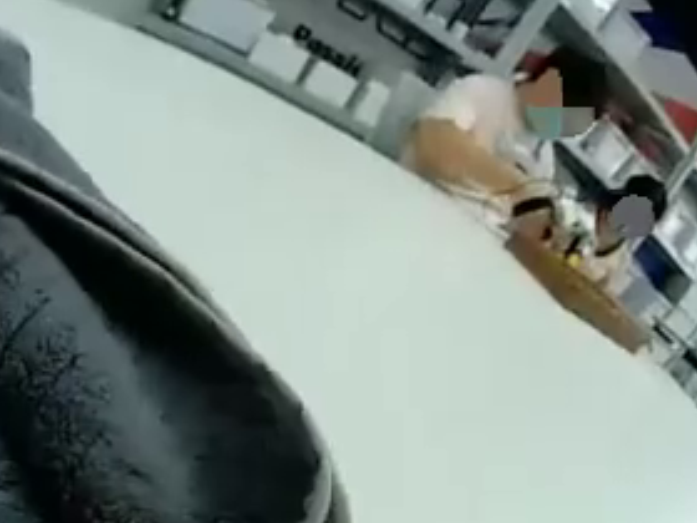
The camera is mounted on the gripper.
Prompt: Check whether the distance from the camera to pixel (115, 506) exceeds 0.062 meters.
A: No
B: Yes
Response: B

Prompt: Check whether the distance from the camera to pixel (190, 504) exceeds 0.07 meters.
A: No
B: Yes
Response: B

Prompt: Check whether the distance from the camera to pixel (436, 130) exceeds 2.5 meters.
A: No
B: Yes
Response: A

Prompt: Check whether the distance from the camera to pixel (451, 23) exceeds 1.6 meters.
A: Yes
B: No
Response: A

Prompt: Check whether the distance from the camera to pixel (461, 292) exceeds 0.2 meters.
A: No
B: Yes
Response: B

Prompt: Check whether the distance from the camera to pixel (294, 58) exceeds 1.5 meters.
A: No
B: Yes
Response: B

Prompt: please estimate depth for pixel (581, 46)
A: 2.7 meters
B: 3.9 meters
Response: A

